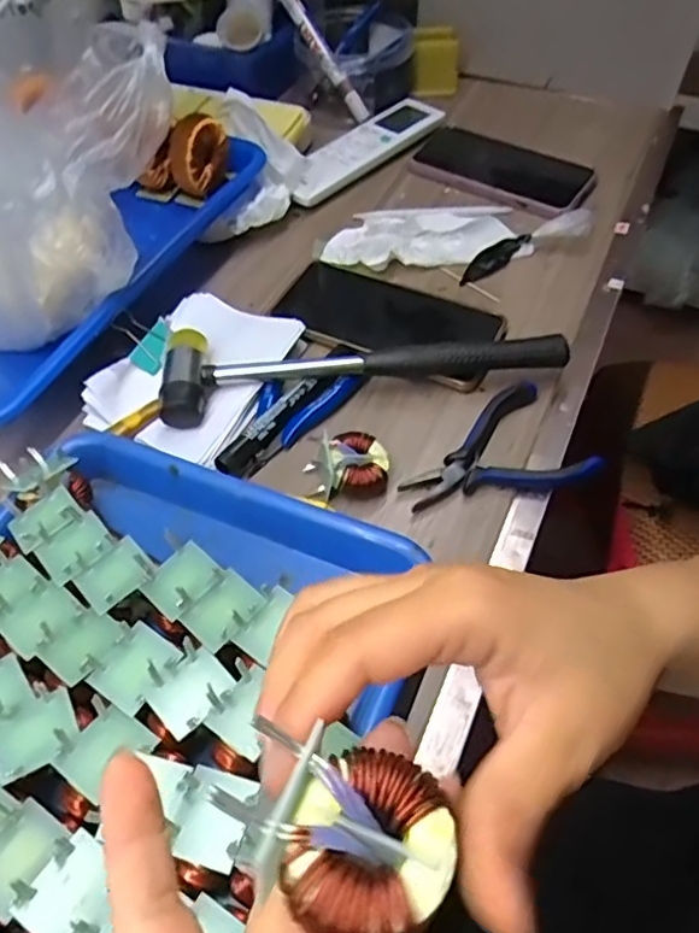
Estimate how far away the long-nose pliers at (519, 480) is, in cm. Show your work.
Edge pixels: (411, 512), (537, 397)
True size across the line of sight ≈ 10.6 cm
Apparent size = sqrt((537 - 411)^2 + (512 - 397)^2) = 171 px
Focal length ≈ 670 px
Depth = focal length * true size / apparent size = 670 * 10.6 / 171 = 41.5 cm
